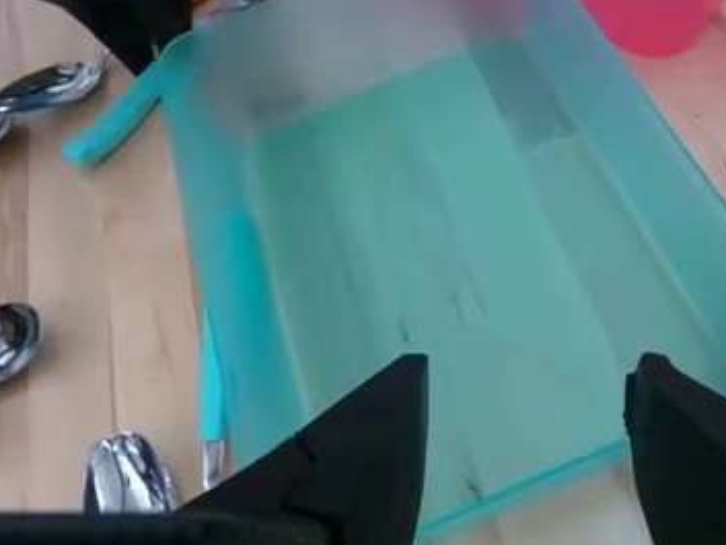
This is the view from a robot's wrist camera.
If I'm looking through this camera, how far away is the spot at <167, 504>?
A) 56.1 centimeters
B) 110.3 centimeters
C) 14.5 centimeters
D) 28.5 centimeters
D
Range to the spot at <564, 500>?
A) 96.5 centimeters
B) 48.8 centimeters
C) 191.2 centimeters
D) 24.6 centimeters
D
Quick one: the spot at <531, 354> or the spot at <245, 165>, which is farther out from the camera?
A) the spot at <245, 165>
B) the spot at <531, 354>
A
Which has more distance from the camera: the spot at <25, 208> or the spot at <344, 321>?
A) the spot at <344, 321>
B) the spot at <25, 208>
B
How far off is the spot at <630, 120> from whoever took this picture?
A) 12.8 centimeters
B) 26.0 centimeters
B
